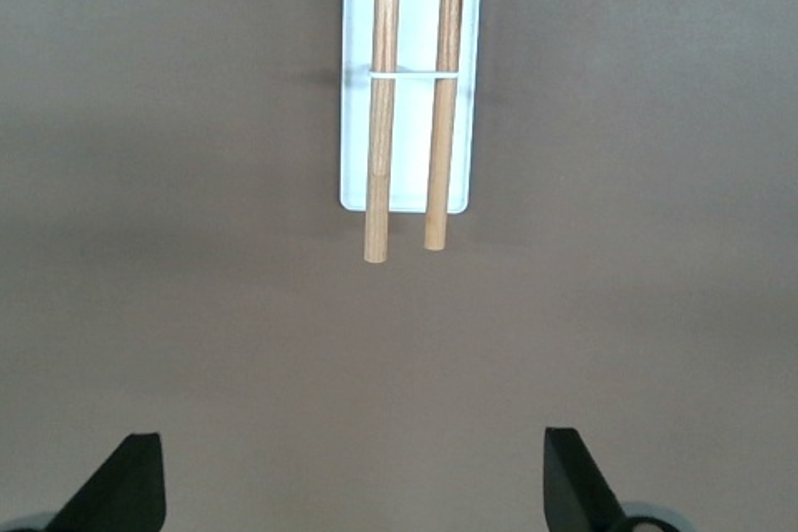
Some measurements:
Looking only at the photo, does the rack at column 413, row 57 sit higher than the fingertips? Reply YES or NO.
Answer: YES.
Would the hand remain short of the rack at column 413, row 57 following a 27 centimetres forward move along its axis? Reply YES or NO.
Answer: YES
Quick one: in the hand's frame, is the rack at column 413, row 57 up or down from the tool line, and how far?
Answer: Looks like 14.0 centimetres up.
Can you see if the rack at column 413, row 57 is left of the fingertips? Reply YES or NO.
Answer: NO
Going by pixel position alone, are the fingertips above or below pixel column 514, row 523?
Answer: In the photo, the fingertips are above pixel column 514, row 523.
